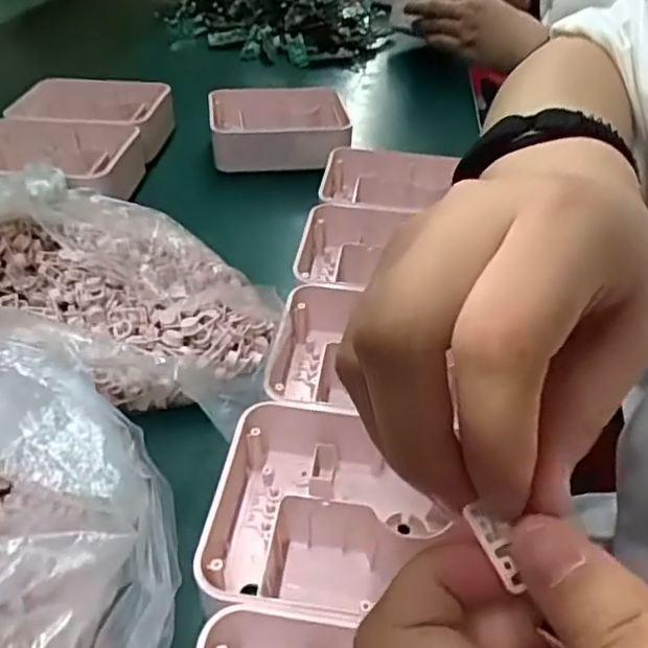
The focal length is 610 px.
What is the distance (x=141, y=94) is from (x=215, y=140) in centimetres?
9.0

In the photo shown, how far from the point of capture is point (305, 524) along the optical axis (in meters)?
0.271

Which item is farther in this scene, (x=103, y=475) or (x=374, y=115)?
(x=374, y=115)

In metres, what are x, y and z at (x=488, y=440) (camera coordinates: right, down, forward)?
(0.031, 0.022, 0.117)

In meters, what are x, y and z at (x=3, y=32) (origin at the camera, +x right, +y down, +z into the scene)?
(-0.415, -0.377, 0.797)

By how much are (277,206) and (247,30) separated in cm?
39.3

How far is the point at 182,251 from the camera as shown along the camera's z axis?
1.273 feet

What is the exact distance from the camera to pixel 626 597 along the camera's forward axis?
10.6 centimetres

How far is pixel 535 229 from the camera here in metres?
0.128

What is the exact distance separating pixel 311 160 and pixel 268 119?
0.170 ft

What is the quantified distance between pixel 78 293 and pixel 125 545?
220 mm

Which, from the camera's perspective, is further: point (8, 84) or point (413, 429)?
point (8, 84)

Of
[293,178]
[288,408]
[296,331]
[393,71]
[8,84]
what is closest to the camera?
[288,408]

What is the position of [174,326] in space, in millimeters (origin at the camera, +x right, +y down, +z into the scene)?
(-86, 2, 354)

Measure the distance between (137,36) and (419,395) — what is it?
2.504 ft

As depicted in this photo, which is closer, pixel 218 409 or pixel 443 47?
pixel 218 409

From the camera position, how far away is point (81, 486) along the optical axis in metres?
0.213

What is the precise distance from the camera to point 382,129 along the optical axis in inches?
30.17

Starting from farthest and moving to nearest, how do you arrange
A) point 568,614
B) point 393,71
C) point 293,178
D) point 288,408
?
point 393,71
point 293,178
point 288,408
point 568,614

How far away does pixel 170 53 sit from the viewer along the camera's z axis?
802 mm

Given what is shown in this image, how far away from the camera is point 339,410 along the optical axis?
296 millimetres

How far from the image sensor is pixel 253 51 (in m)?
0.782

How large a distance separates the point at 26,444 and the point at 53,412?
15mm
